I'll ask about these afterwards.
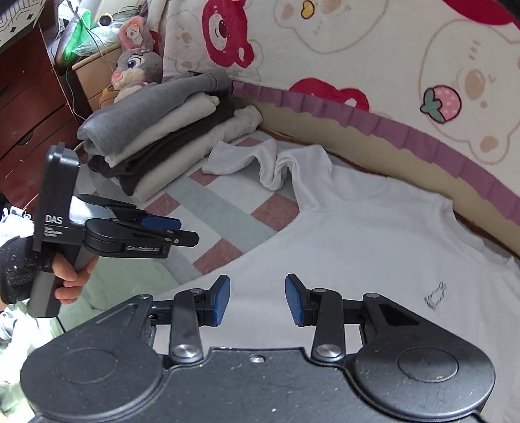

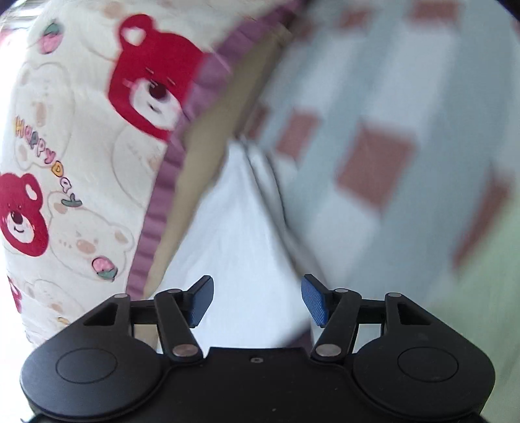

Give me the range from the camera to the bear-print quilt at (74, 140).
approximately 0.353 m
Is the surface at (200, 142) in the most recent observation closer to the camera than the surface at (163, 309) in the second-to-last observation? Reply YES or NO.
NO
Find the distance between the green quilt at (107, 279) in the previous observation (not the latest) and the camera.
approximately 0.362 m
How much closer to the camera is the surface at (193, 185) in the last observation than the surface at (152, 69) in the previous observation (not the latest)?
0.148 m
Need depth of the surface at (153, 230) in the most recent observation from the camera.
approximately 0.489 m
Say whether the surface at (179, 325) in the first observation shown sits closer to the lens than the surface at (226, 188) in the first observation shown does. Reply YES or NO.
YES
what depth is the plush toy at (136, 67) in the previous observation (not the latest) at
approximately 0.624 m
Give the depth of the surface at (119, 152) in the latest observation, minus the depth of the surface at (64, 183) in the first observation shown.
0.261 m
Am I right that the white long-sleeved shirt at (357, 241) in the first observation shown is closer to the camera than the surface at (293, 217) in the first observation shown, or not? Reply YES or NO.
YES
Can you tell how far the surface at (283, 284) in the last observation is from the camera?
approximately 0.236 m
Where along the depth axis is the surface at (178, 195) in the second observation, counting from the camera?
approximately 0.494 m
